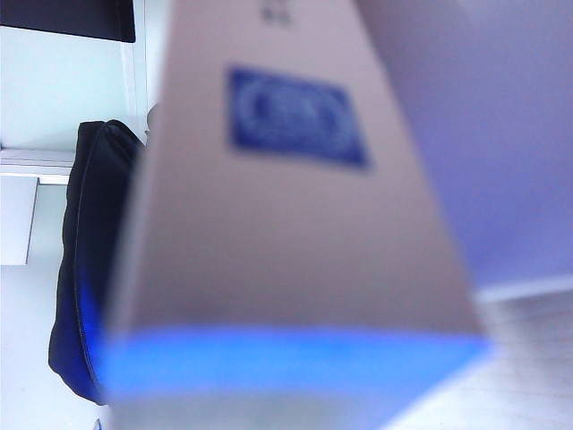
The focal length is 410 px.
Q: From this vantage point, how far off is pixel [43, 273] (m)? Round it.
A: Pixel [43, 273] sits about 0.77m away.
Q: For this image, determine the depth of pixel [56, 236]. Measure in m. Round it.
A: Close to 0.80m.
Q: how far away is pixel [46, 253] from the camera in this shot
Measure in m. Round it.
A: That's 0.78m.
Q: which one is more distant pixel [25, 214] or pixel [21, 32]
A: Pixel [25, 214] is deeper.
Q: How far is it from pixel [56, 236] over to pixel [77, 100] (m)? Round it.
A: 0.27m
